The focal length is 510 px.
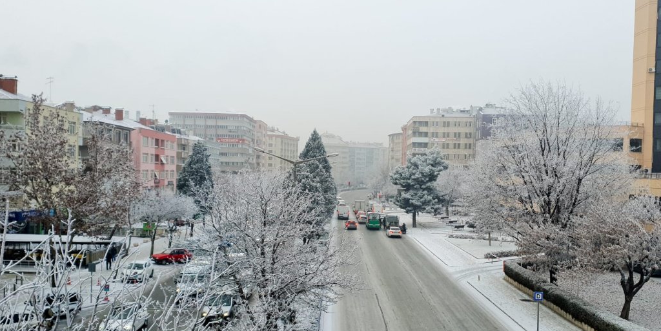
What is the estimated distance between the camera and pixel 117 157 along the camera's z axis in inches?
1080

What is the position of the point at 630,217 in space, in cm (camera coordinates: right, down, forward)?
(1118, 194, 1888)

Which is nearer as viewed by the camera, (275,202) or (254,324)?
(254,324)

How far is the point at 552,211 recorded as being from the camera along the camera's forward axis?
25.0 metres

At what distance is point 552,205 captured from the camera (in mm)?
25070

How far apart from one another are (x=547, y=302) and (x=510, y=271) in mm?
4411

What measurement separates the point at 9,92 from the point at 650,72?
164 feet

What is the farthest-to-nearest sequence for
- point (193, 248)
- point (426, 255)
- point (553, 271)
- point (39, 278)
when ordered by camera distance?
point (426, 255) → point (553, 271) → point (193, 248) → point (39, 278)

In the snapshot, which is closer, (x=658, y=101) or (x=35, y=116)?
(x=35, y=116)

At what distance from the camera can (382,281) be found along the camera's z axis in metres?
27.0

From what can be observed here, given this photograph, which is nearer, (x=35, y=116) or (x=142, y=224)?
(x=35, y=116)

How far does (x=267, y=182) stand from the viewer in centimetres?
1848

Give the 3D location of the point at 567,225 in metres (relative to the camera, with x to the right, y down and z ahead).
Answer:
(11.06, 2.83, 23.65)

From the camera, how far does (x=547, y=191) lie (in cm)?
2437

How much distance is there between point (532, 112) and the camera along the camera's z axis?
1007 inches

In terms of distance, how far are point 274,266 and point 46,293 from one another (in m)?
7.91

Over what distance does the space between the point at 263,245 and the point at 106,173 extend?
14797mm

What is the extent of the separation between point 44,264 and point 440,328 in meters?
16.3

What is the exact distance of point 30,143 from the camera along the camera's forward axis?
74.5 ft

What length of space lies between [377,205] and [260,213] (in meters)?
57.2

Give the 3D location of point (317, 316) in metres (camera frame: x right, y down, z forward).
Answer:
(-0.49, 5.85, 19.49)

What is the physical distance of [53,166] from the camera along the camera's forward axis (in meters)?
22.8

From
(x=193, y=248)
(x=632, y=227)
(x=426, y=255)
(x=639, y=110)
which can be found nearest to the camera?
(x=193, y=248)
